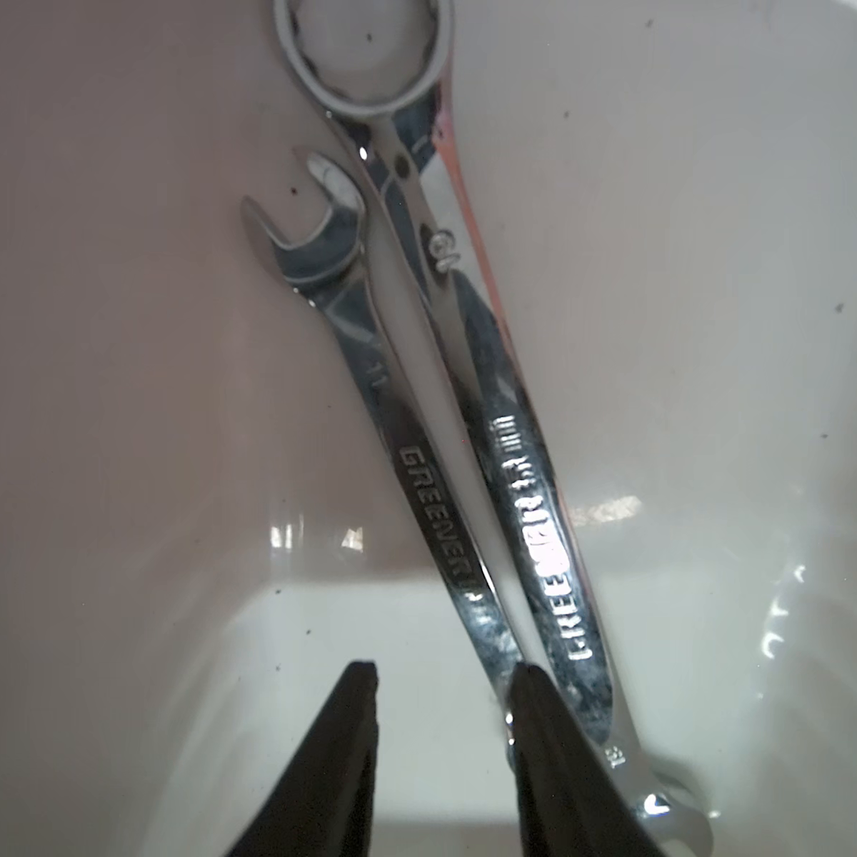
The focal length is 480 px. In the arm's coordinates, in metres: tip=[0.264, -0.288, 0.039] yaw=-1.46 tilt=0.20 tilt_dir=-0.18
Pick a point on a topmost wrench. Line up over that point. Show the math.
Topmost wrench: pixel (396, 132)
Going straight down, the gripper lands at: (435, 607)
Gap right in the image ≈ -0.007 m
Gap up in the image ≈ 0.097 m
Image right, in the arm's axes = (cos(yaw), sin(yaw)) = (cos(-1.46), sin(-1.46)) = (0.111, -0.994)
Image up, in the arm's axes = (-sin(yaw), cos(yaw)) = (0.994, 0.111)
Move = gap right × image right + gap up × image up = -0.007 × (0.111, -0.994) + 0.097 × (0.994, 0.111) = (0.096, 0.018) m
Goal = tip + move = (0.264, -0.288) + (0.096, 0.018) = (0.360, -0.270) m
Length of the move = √(0.096² + 0.018²) = 0.098 m
Already lined up (within 0.02 m)? 0.098 ≥ 0.02, so no
